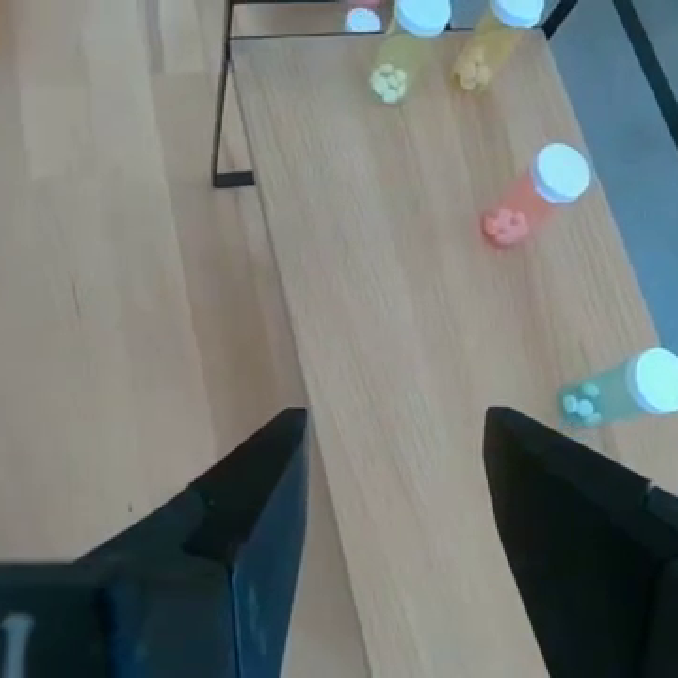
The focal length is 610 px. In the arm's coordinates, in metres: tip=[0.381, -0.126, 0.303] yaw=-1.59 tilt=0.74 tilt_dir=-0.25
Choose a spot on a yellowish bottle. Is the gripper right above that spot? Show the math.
Yellowish bottle: pixel (419, 31)
Where the gripper would land: (248, 530)
Gap right in the picture ≈ 0.050 m
Gap up in the picture ≈ 0.212 m
Picture right, in the arm's axes = (cos(yaw), sin(yaw)) = (cos(-1.59), sin(-1.59)) = (-0.019, -1.000)
Picture up, in the arm's axes = (-sin(yaw), cos(yaw)) = (1.000, -0.019)
Move = gap right · picture right + gap up · picture up = 0.050 · (-0.019, -1.000) + 0.212 · (1.000, -0.019) = (0.211, -0.054) m
Goal = tip + move = (0.381, -0.126) + (0.211, -0.054) = (0.592, -0.180) m
Length of the move = √(0.211² + (-0.054)²) = 0.218 m
Lined up (within 0.02 m)? 0.218 ≥ 0.02, so no
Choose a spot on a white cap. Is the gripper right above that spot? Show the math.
White cap: pixel (658, 373)
Where the gripper would land: (248, 530)
Gap right in the picture ≈ 0.150 m
Gap up in the picture ≈ 0.054 m
Picture right, in the arm's axes = (cos(yaw), sin(yaw)) = (cos(-1.59), sin(-1.59)) = (-0.019, -1.000)
Picture up, in the arm's axes = (-sin(yaw), cos(yaw)) = (1.000, -0.019)
Move = gap right · picture right + gap up · picture up = 0.150 · (-0.019, -1.000) + 0.054 · (1.000, -0.019) = (0.051, -0.151) m
Goal = tip + move = (0.381, -0.126) + (0.051, -0.151) = (0.432, -0.277) m
Length of the move = √(0.051² + (-0.151)²) = 0.159 m
Lined up (within 0.02 m)? 0.159 ≥ 0.02, so no
